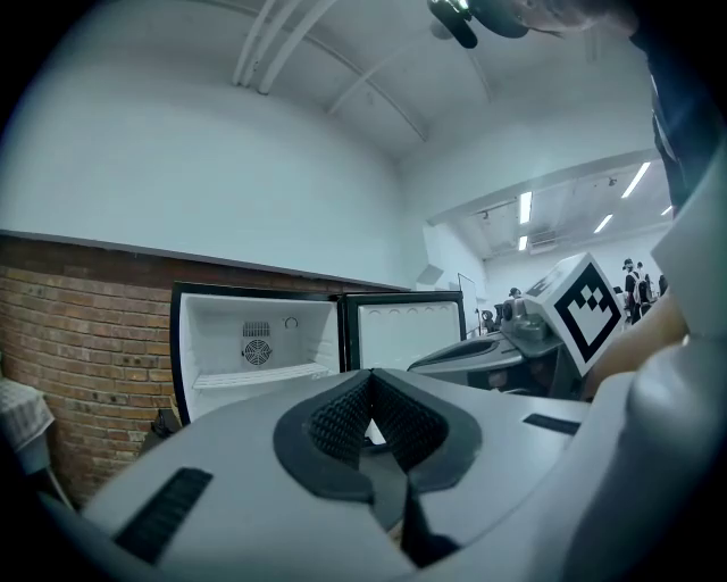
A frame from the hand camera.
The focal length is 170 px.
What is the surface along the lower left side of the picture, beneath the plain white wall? It is a section of wall made of reddish-brown bricks.
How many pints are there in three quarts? Six pints
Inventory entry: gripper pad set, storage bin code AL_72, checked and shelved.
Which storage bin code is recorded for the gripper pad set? AL_72
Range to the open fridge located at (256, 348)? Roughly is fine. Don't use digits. Nineteen inches
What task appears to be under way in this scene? Possibly demonstrating a gripper task at a refrigerator
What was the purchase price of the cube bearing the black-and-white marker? The photo cannot tell that.
